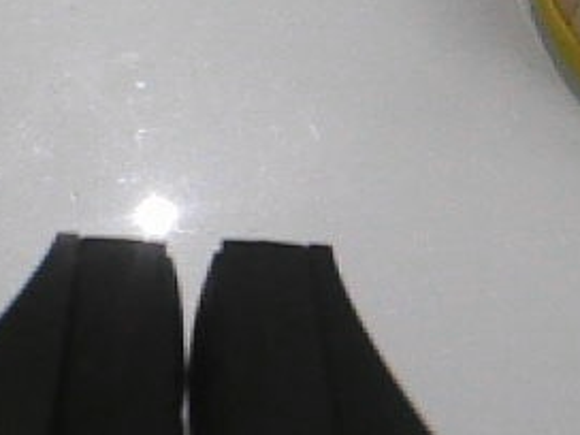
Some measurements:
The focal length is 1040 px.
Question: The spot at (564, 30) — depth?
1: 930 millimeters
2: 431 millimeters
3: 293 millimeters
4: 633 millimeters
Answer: 2

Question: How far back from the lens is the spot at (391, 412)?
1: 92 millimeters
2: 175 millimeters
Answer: 1

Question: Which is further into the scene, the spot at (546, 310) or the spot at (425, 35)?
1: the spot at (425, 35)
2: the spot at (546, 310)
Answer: 1

